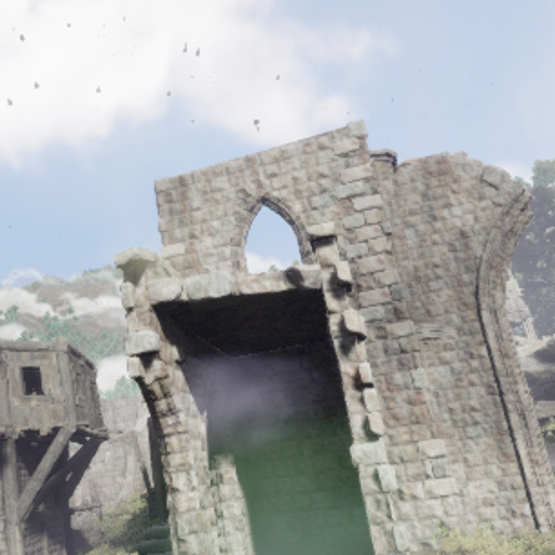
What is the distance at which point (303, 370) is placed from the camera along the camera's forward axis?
14.7 m

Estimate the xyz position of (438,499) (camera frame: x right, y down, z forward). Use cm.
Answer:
(350, 502, 1337)

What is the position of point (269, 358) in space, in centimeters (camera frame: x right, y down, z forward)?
(-28, 211, 1491)

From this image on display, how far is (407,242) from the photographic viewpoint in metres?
15.7

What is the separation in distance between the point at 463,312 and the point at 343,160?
497 cm

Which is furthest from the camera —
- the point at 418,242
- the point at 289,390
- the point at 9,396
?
the point at 9,396

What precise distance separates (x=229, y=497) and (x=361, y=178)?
28.7 ft

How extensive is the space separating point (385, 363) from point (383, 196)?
440cm

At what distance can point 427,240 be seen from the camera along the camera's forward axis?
15609mm

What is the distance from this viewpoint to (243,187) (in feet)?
53.9

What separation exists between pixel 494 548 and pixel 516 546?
2.72 ft

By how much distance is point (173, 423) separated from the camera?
31.8 ft

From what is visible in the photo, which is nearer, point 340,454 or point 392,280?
point 340,454

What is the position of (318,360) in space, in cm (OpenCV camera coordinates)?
(94, 210, 1470)

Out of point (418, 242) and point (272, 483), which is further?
point (418, 242)

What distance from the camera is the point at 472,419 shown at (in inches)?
558

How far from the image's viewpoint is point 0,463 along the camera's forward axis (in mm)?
17172

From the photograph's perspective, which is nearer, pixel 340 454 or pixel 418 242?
pixel 340 454

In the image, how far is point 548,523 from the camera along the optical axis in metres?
13.2

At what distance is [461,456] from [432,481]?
102cm

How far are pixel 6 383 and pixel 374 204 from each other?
1288cm

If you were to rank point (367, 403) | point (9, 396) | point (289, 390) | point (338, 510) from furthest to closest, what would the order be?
point (9, 396), point (289, 390), point (338, 510), point (367, 403)

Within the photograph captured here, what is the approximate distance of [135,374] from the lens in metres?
9.04
